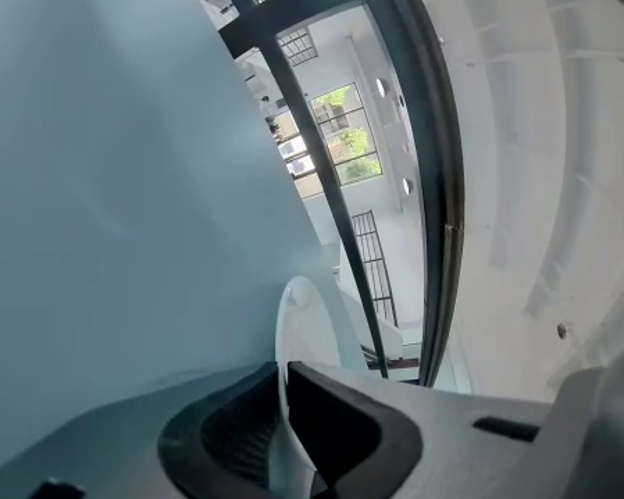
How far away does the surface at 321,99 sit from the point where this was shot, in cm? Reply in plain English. The camera is separated from the surface at 321,99 by 583.2 cm.
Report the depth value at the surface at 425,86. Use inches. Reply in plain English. The camera sees the surface at 425,86 at a depth of 10.1 in.
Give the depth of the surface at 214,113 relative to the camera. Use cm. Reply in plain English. Looking through the camera, the surface at 214,113 is about 12.3 cm away.
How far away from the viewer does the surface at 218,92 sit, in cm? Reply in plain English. From the viewpoint of this photo, the surface at 218,92 is 13.5 cm away.
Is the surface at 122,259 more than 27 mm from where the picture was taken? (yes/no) Yes
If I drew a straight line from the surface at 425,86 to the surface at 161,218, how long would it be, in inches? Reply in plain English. The straight-line distance between the surface at 425,86 and the surface at 161,218 is 14.8 in.
